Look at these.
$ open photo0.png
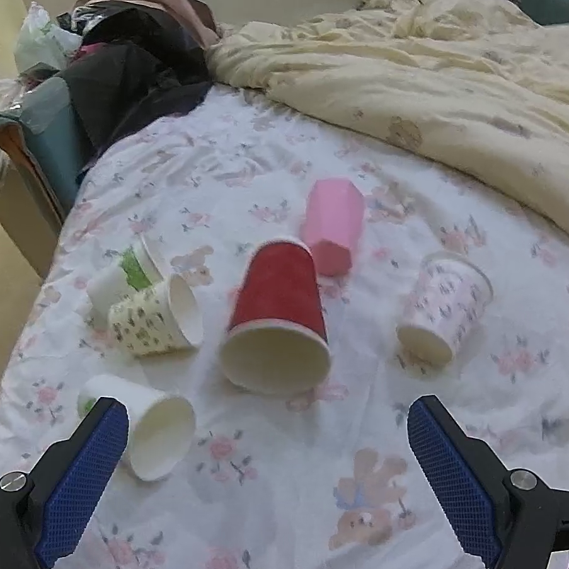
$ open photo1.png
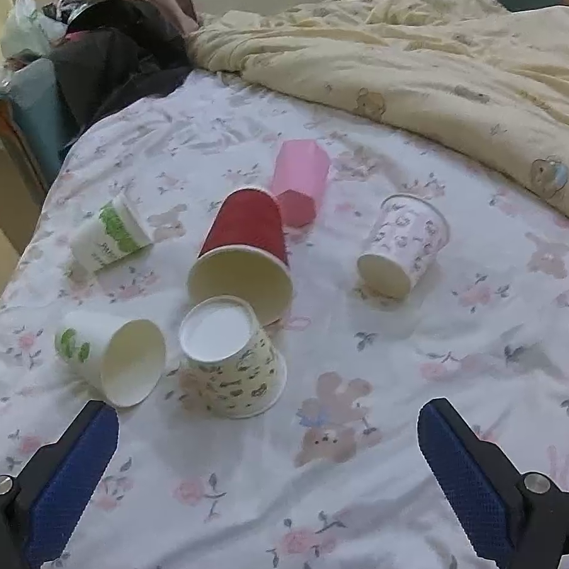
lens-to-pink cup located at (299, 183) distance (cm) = 40
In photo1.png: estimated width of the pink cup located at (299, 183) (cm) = 6
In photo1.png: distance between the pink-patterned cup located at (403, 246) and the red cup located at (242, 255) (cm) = 13
